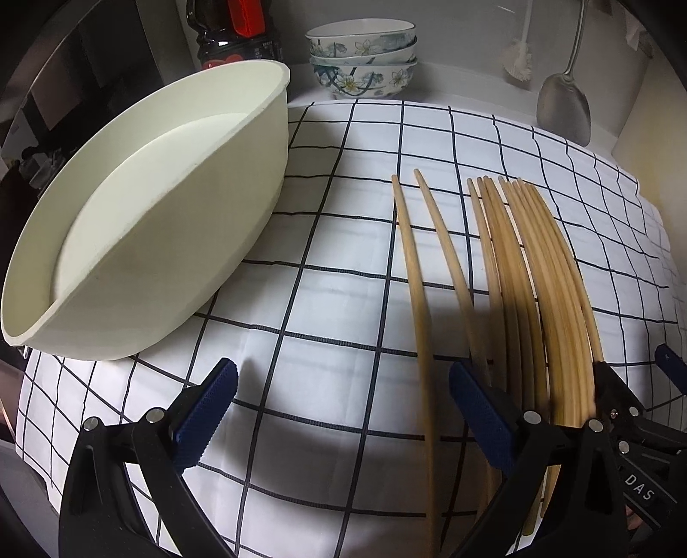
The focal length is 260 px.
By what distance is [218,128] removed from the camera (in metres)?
0.195

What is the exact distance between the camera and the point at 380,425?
0.104m

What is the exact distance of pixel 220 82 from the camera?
0.181 m

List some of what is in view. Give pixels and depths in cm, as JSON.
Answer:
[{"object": "cream tray", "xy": [142, 240], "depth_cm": 6.7}, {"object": "bamboo chopsticks", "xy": [528, 274], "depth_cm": 13.5}, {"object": "checked cloth", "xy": [344, 223], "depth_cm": 15.7}]

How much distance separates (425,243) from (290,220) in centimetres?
8.4

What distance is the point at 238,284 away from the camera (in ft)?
0.463

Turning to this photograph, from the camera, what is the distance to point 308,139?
0.667ft

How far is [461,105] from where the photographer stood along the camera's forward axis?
0.254 m

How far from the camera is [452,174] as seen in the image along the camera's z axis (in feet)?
0.582

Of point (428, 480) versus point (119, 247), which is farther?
point (428, 480)

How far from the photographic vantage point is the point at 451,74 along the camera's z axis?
9.74 inches

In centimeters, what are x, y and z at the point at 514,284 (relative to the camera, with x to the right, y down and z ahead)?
(9.8, -0.2, 12.8)

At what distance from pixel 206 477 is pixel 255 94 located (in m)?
0.276

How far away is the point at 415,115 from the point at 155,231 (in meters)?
0.232

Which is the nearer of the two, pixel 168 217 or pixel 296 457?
pixel 168 217

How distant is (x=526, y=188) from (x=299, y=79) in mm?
314

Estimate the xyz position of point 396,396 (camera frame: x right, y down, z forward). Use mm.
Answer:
(24, 49, 110)
